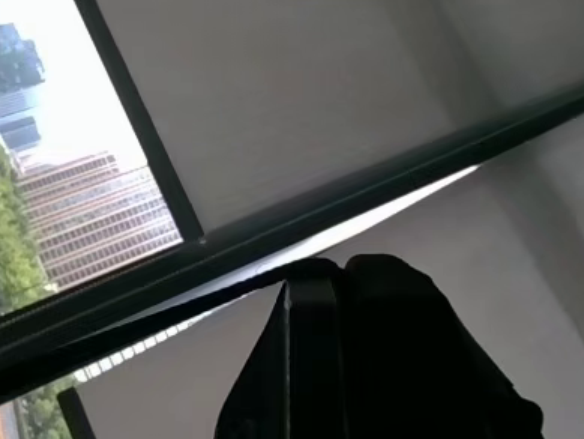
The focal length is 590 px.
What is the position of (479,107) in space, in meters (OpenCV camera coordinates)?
(0.245, -0.146, 0.783)

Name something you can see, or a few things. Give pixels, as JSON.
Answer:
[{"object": "ceiling", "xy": [334, 45]}]

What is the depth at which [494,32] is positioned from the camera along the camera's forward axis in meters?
0.81

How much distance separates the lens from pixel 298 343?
2.87 inches

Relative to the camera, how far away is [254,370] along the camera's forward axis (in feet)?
0.24

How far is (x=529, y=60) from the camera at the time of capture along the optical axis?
31.86 inches

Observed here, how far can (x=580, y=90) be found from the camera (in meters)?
0.81

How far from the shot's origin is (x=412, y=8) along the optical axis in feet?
2.60

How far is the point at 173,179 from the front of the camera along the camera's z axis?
62.3 cm

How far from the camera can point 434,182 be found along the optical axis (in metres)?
0.75

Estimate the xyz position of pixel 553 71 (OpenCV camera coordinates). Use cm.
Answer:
(35.4, -20.0, 81.4)
